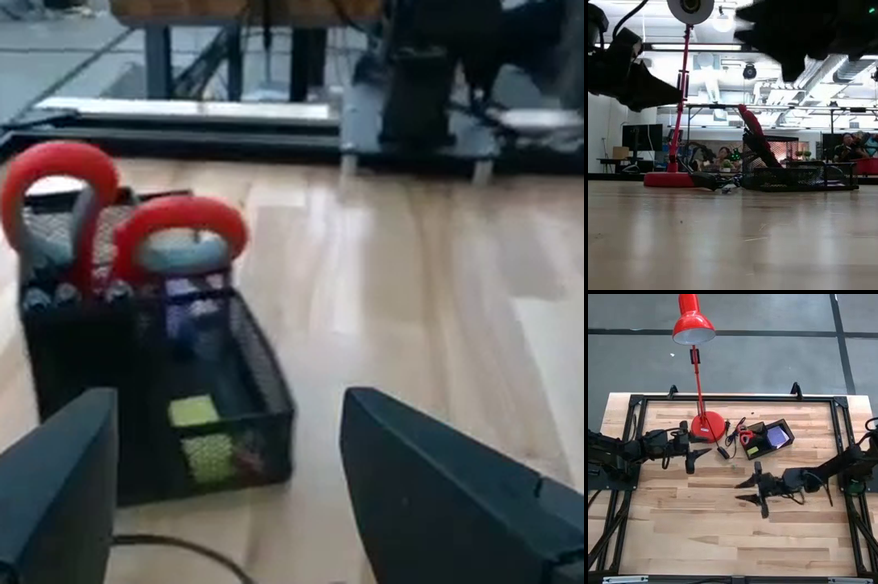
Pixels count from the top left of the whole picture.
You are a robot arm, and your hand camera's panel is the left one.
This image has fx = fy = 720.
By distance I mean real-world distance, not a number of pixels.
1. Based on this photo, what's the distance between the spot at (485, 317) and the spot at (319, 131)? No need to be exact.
30 cm
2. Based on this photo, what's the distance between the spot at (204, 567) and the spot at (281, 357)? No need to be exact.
14 cm
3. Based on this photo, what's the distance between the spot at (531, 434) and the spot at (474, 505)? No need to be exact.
29 cm
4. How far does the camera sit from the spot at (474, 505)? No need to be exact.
7 cm
